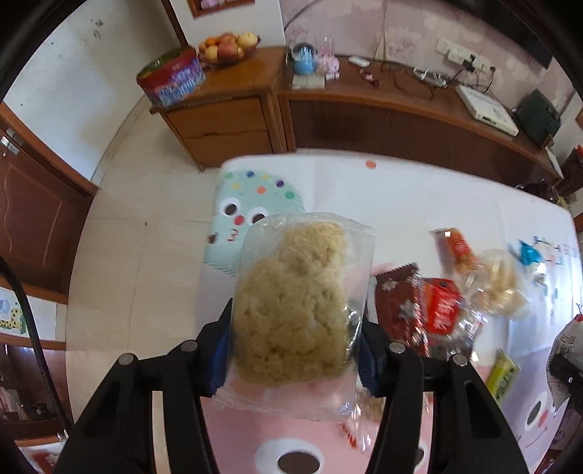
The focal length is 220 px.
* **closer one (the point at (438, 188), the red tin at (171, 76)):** point at (438, 188)
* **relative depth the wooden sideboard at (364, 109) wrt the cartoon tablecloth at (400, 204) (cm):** 52.0
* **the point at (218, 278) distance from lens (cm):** 20.2
